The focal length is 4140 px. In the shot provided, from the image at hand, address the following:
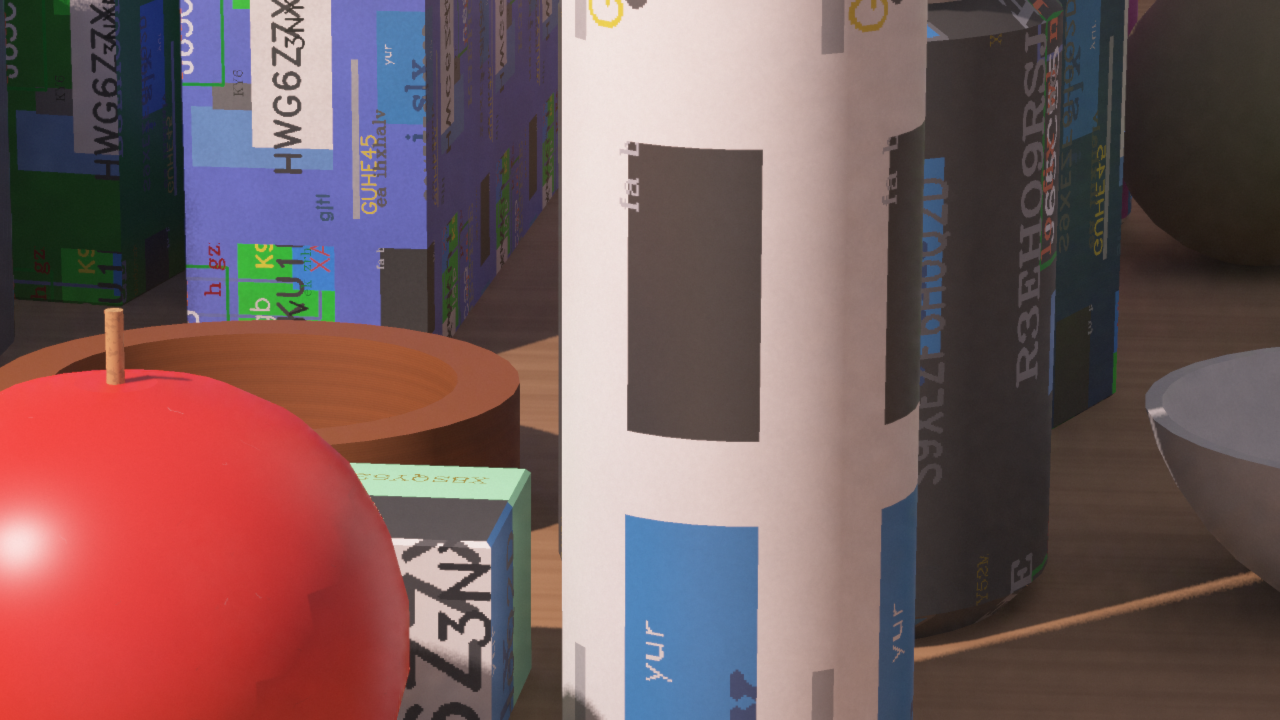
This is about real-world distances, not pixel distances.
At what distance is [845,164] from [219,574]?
0.361 feet

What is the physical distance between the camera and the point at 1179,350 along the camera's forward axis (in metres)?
0.900

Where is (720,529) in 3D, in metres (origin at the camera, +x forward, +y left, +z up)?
(0.594, -0.012, -0.024)

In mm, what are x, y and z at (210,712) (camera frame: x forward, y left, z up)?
(540, 56, -46)

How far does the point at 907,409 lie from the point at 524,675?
0.320 feet

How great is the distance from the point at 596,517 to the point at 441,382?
18.7 cm

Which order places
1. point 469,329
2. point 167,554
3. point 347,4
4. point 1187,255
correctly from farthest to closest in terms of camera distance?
point 1187,255 > point 469,329 > point 347,4 > point 167,554

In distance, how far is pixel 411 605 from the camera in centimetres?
63.2

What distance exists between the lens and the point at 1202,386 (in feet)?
2.432

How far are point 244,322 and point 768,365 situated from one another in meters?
0.248

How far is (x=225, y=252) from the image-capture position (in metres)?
0.874

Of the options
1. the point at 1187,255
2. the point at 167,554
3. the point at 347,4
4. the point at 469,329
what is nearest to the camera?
the point at 167,554

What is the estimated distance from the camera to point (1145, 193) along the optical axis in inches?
38.11

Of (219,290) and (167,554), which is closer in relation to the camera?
(167,554)

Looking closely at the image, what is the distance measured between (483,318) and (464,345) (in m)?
0.128

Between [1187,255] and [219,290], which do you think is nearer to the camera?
[219,290]

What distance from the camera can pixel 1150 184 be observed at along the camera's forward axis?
0.963 metres

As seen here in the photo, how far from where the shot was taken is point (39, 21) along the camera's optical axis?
0.924 meters

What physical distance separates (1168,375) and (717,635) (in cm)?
16.6

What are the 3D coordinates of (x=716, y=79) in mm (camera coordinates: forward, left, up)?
(579, -11, 39)

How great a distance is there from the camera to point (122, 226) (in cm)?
93.2

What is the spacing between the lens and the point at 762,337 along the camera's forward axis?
1.927 feet
